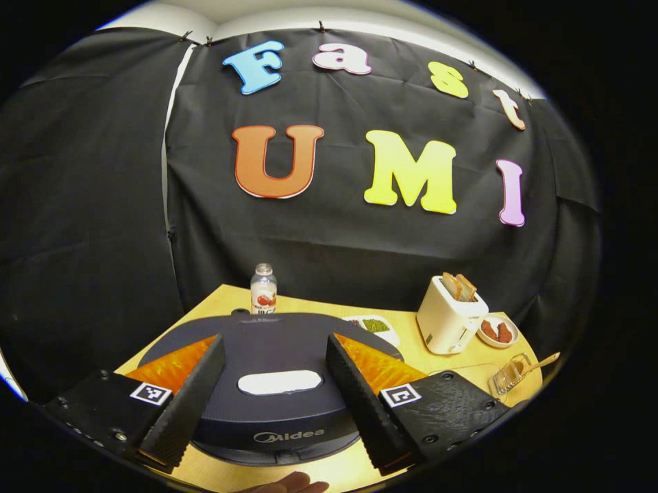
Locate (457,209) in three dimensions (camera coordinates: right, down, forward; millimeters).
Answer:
(453, -141, 657)

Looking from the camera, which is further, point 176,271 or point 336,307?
point 176,271

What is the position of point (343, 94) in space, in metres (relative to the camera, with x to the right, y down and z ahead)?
(0.083, -0.582, 0.579)

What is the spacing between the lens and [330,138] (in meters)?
0.623

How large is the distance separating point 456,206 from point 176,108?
1.108 metres

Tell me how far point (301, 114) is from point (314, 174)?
250mm

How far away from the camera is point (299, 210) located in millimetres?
682

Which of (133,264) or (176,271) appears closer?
(133,264)

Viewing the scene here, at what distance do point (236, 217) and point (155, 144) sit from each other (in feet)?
1.531

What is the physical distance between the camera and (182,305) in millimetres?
811

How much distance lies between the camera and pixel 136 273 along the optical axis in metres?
0.570

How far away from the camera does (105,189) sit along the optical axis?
0.395 metres

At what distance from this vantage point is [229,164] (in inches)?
24.96

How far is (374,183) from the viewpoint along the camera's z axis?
661 mm

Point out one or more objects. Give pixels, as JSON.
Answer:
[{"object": "spoon", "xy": [537, 363]}]

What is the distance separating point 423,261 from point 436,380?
0.693 m

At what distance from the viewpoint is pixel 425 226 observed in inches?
26.89
